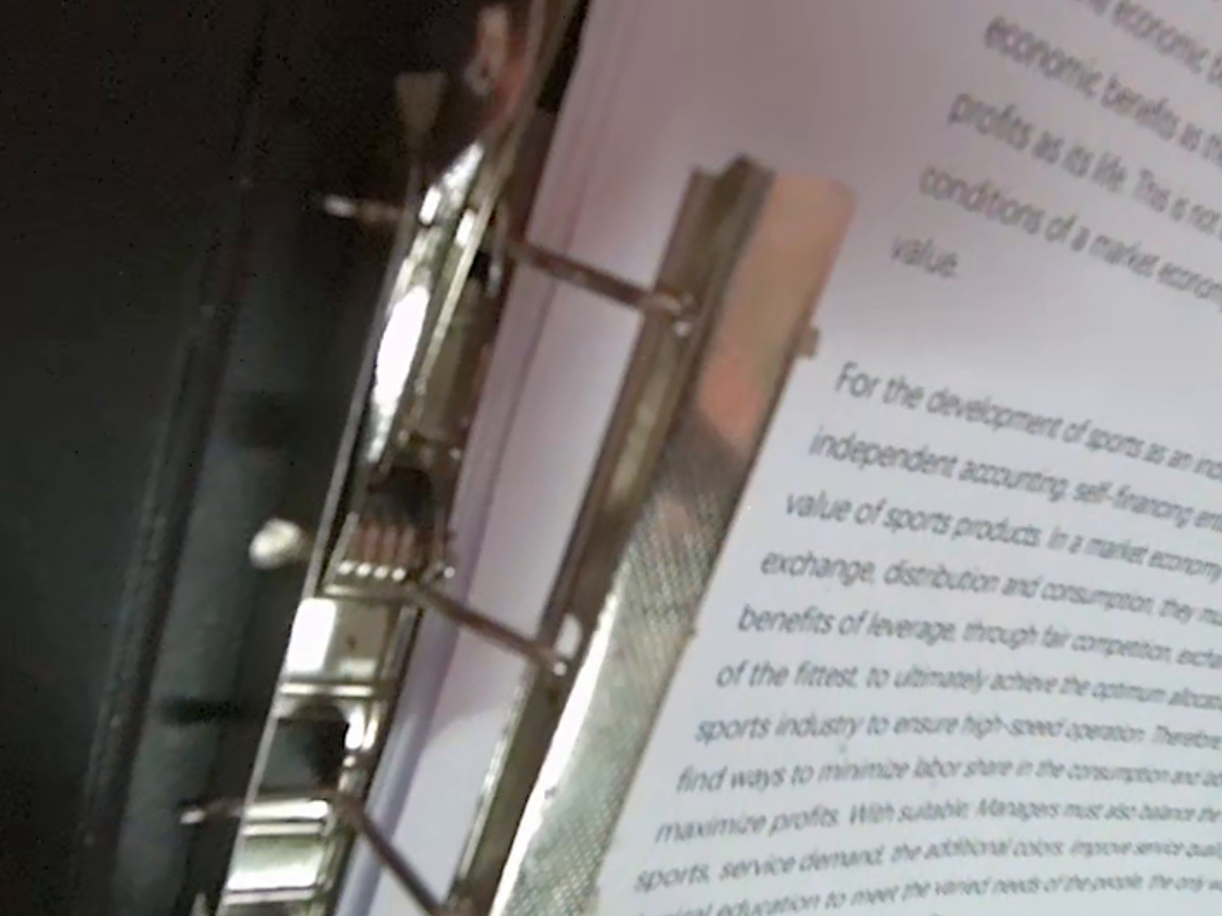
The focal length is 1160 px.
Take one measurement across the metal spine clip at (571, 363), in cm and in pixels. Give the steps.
Real size ≈ 3.0 cm
Opposite edges: (382, 289), (762, 439)
Size in pixels = √((762 − 382)² + (439 − 289)²) = 409 px
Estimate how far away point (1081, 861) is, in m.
0.177
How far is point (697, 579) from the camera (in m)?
0.085
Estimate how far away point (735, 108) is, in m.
0.098
